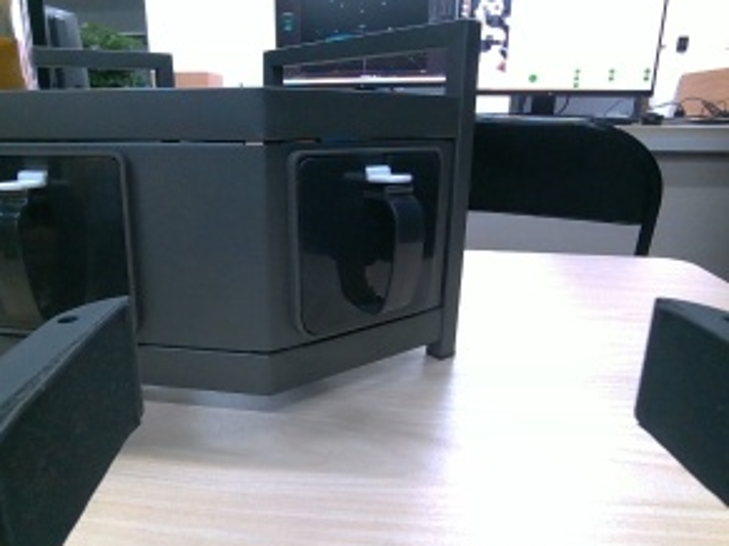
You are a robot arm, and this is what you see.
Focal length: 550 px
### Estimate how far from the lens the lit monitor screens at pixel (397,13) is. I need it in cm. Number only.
182.0

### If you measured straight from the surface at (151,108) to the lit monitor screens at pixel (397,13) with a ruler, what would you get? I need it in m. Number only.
1.786

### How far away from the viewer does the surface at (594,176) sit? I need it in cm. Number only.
91.6

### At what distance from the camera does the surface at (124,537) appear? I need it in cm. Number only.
17.7

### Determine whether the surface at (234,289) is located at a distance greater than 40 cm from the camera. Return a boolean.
false

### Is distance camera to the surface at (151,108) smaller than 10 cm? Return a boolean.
false

